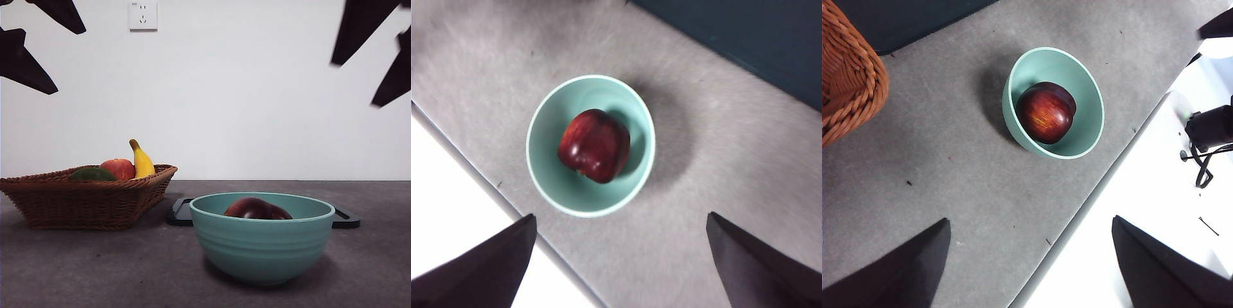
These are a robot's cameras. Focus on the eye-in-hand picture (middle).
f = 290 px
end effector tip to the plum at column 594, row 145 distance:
133 mm
